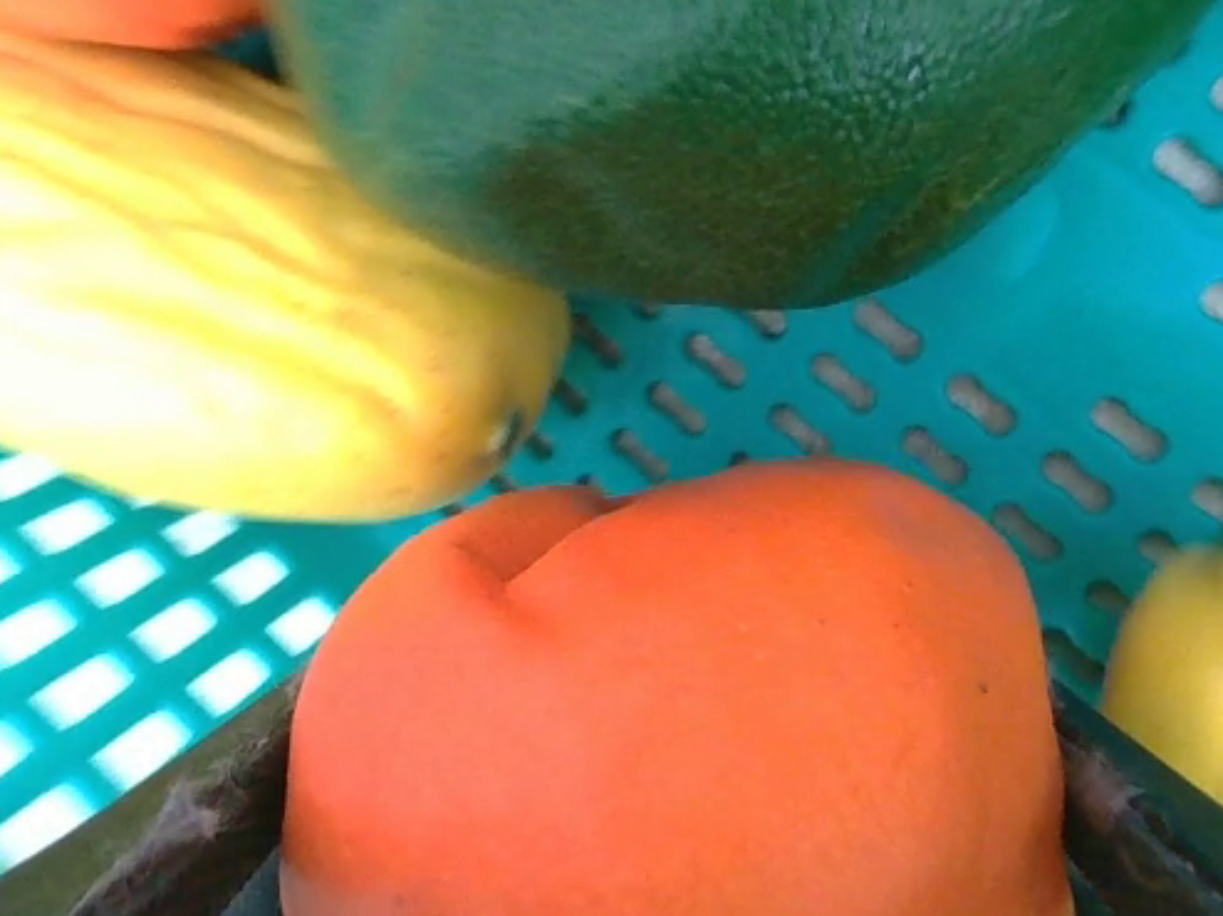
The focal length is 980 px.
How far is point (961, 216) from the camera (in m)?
0.081
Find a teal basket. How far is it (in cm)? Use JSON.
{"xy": [1201, 340], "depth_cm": 11.6}
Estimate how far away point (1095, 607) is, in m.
0.126
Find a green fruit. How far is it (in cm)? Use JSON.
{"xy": [652, 50], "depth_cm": 6.7}
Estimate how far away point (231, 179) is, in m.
0.104
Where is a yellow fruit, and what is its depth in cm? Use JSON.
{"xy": [139, 283], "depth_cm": 10.0}
